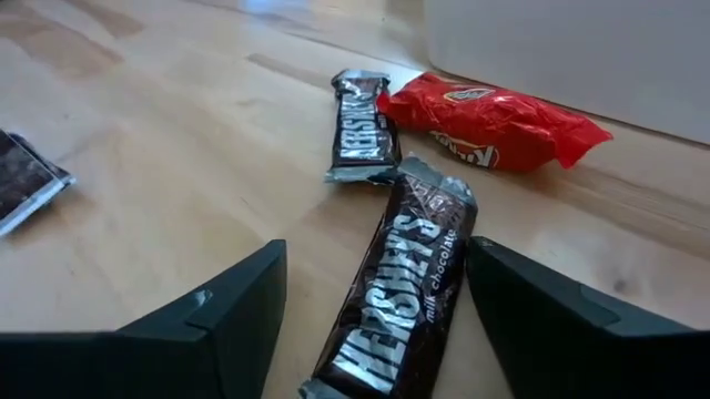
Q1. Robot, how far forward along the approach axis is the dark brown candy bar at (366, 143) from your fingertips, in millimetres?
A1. 37 millimetres

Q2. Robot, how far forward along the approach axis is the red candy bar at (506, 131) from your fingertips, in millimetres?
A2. 27 millimetres

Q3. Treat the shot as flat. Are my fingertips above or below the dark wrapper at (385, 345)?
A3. Above

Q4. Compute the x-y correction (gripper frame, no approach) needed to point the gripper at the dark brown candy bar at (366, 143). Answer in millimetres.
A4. Left by 5 millimetres; up by 27 millimetres

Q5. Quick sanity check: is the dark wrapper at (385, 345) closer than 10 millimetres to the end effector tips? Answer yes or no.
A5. No

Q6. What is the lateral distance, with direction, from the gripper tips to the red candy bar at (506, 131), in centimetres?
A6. Right by 4.2 centimetres

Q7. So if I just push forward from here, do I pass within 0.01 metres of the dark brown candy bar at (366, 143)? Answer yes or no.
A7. No

